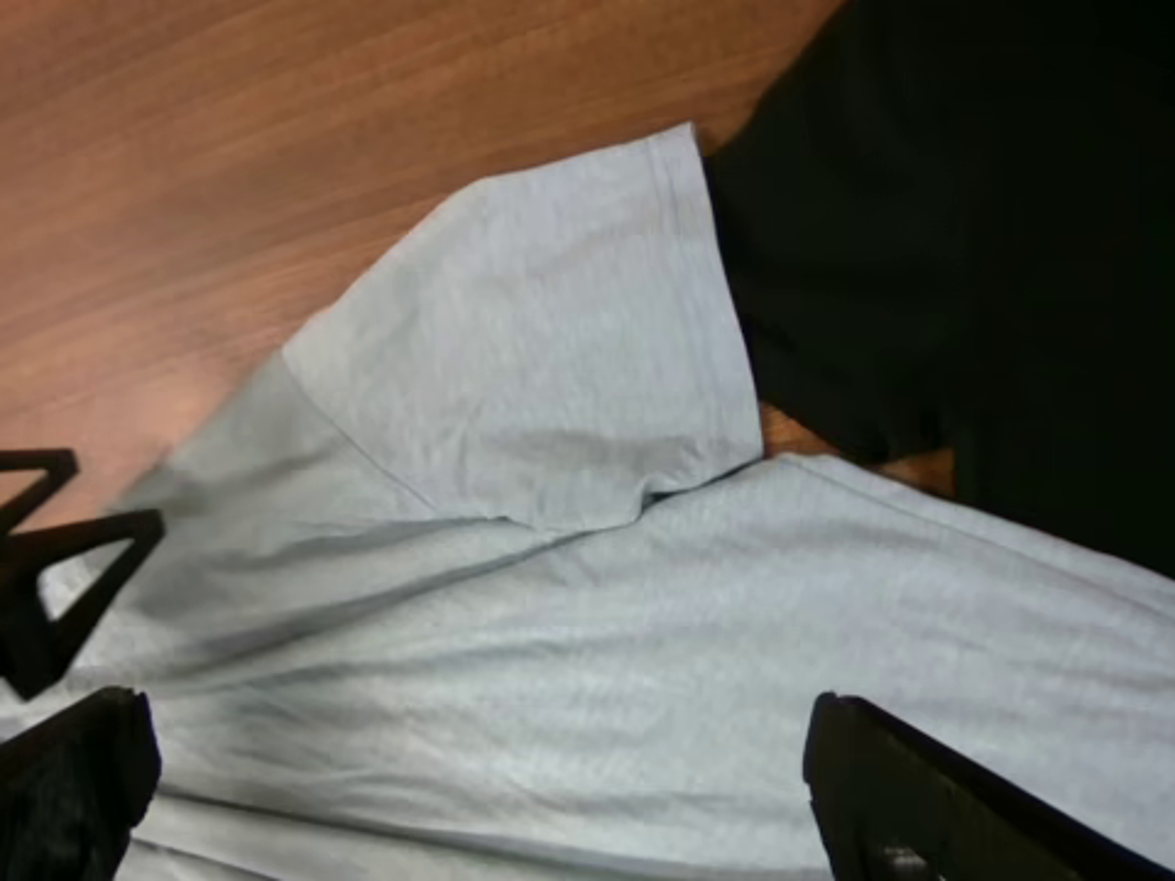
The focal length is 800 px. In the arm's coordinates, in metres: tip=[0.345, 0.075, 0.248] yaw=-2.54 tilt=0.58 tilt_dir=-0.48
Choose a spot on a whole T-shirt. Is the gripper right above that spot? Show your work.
Whole T-shirt: pixel (483, 627)
Where the gripper would land: (659, 564)
Error right in the image: about -0.080 m
Error up in the image: about -0.031 m
Image right, in the arm's axes = (cos(yaw), sin(yaw)) = (cos(-2.54), sin(-2.54)) = (-0.824, -0.566)
Image up, in the arm's axes = (-sin(yaw), cos(yaw)) = (0.566, -0.824)
Move = error right * image right + error up * image up = -0.080 * (-0.824, -0.566) + (-0.031) * (0.566, -0.824) = (0.048, 0.071) m
New position = tip + move = (0.345, 0.075) + (0.048, 0.071) = (0.393, 0.146) m
Length of the move = sqrt(0.048^2 + 0.071^2) = 0.086 m
Lined up (within 0.02 m)? 0.086 >= 0.02, so no
